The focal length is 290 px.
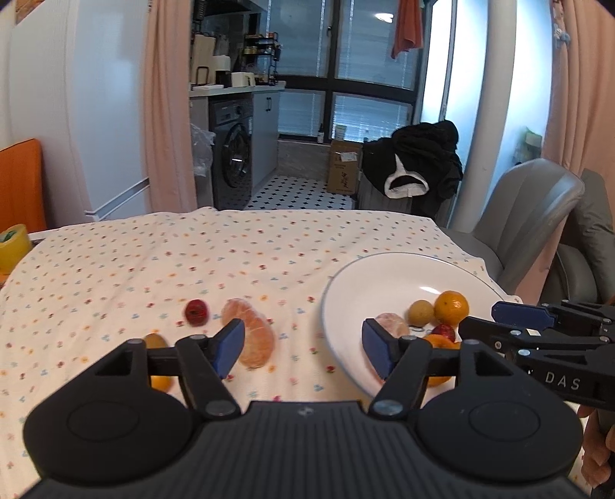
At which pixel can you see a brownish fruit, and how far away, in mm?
(154,341), 208 mm

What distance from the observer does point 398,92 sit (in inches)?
85.38

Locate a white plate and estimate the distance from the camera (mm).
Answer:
[376, 280], 294 mm

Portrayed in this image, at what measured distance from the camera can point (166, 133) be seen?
37.90 inches

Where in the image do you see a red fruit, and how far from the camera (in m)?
(195, 312), 0.248 m

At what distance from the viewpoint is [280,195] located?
2323mm

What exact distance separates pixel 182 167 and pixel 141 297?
3.282 feet

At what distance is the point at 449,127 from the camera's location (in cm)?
104.3

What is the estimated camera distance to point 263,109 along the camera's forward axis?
6.701ft

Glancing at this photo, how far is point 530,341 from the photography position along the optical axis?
0.118m

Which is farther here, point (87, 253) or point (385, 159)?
point (385, 159)

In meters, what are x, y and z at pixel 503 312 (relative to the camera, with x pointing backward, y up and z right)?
(-0.183, -0.044, 0.156)

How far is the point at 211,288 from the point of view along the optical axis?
295 mm

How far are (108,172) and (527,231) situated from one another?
1.438 metres

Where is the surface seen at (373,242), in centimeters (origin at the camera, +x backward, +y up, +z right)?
(-40.5, 2.2, 9.8)

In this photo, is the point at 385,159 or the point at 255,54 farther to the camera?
the point at 255,54

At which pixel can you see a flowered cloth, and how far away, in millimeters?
(191,261), 338 millimeters

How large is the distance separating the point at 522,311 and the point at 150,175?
1.204m

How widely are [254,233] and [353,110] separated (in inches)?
97.22

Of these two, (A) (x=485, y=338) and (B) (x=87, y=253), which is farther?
(B) (x=87, y=253)

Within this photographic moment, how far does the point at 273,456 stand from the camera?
0.045 m
